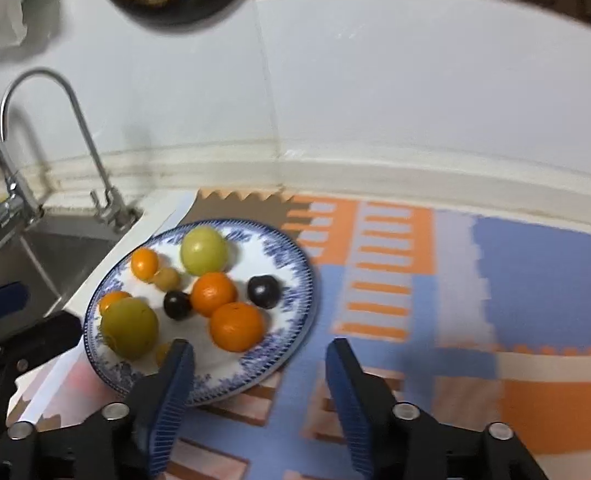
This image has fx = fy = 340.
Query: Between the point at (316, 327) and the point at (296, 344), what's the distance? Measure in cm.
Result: About 3.1 cm
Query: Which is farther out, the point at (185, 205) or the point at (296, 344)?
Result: The point at (185, 205)
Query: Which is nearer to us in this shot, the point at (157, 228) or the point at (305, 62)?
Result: The point at (305, 62)
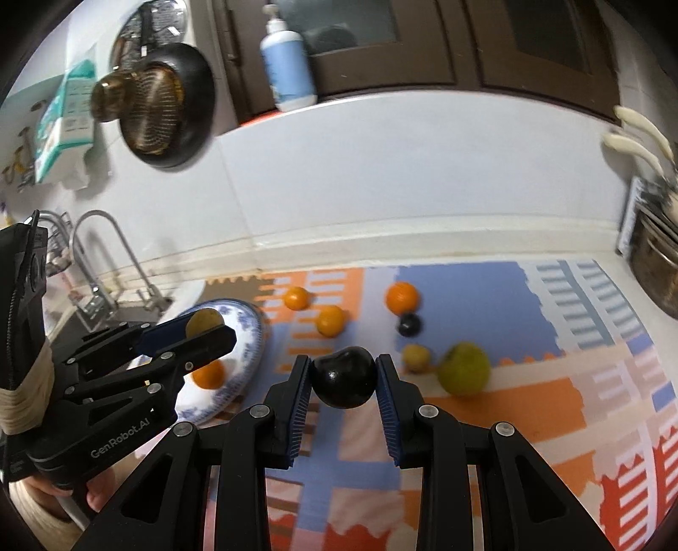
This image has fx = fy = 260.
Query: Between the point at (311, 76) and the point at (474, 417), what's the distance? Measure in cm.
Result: About 44.9 cm
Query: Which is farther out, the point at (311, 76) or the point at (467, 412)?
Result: The point at (311, 76)
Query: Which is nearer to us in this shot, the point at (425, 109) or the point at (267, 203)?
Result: The point at (425, 109)
